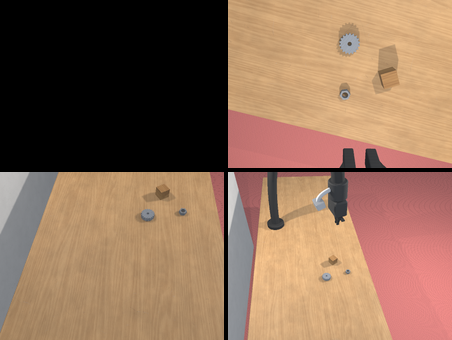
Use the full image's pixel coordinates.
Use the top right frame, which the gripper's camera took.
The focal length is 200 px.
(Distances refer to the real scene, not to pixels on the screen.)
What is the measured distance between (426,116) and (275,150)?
105.6cm

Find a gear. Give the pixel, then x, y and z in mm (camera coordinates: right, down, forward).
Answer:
(350, 47), at (20, -70, 383)

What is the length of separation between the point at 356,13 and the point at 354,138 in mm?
268

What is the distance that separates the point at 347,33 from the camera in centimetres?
38.8

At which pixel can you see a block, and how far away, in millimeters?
[388, 78], 381 millimeters

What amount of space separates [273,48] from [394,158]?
1.11 metres

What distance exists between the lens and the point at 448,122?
1.446 ft

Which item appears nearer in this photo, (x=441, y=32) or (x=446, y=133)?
(x=441, y=32)

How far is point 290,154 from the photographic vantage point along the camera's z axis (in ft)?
4.09

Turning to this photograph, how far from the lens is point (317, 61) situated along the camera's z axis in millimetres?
404

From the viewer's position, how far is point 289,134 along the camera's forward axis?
1207mm

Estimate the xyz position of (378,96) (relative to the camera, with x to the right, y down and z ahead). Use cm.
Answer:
(8.1, 2.7, 42.5)

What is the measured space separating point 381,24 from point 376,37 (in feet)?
0.08

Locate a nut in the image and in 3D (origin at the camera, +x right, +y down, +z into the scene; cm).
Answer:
[345, 97], at (1.1, 2.8, 42.0)

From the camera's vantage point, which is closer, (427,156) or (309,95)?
(309,95)

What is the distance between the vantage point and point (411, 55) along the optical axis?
39.9 centimetres

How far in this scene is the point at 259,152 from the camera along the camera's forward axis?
1.25 meters

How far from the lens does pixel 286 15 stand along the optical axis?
0.38 meters

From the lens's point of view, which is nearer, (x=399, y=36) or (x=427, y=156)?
(x=399, y=36)

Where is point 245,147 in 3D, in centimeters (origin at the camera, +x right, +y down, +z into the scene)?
(-58.9, 39.8, 123.8)
